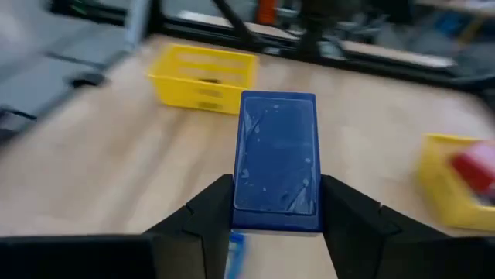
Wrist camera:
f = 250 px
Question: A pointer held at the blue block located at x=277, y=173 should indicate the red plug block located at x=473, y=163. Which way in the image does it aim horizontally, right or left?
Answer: right

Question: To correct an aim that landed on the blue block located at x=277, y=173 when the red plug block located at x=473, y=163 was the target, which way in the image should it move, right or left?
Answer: right

